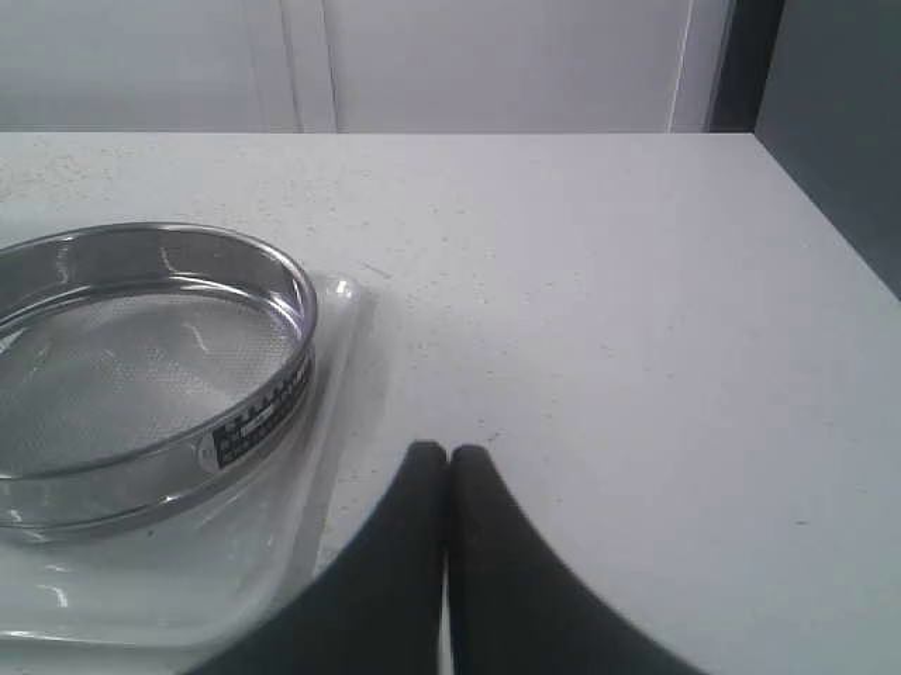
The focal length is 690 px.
Say the depth of the sieve near (158, 348). In cm, please. Round it. -> Around 43 centimetres.
Is the target, the sieve near (158, 348), left or right of where the fingers are? -> Left for the sieve near (158, 348).
